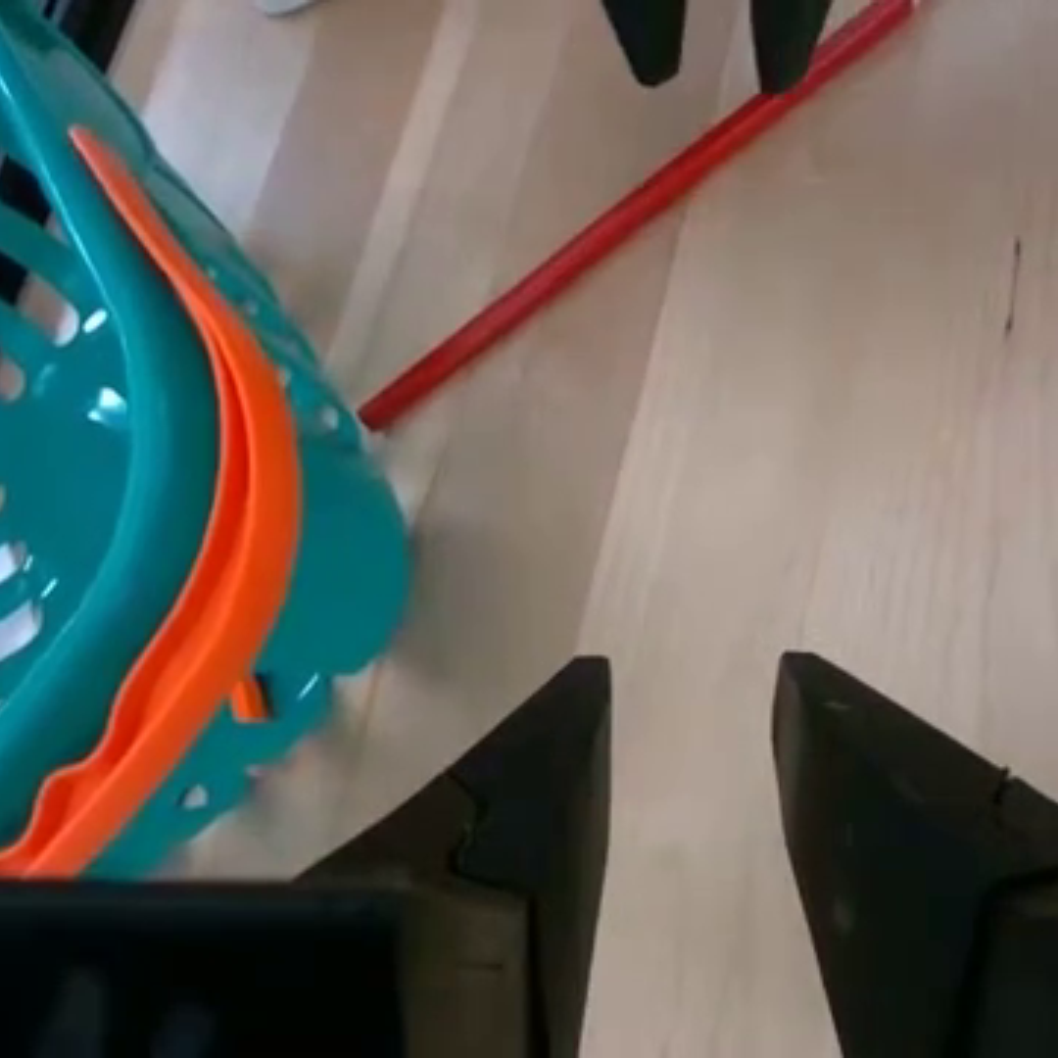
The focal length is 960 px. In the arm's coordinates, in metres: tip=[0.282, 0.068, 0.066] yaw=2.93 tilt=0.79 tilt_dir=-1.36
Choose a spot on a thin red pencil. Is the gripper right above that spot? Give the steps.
Thin red pencil: at (533, 283)
Where the gripper would land: (821, 776)
Error right in the picture: about -0.059 m
Error up in the picture: about 0.118 m
Picture right, in the arm's axes = (cos(yaw), sin(yaw)) = (cos(2.93), sin(2.93)) = (-0.978, 0.210)
Picture up, in the arm's axes = (-sin(yaw), cos(yaw)) = (-0.210, -0.978)
Move = error right * picture right + error up * picture up = -0.059 * (-0.978, 0.210) + 0.118 * (-0.210, -0.978) = (0.033, -0.128) m
New position = tip + move = (0.282, 0.068) + (0.033, -0.128) = (0.315, -0.060) m
Distance to move = sqrt(0.033^2 + (-0.128)^2) = 0.132 m
Lined up (within 0.02 m)? 0.132 >= 0.02, so no
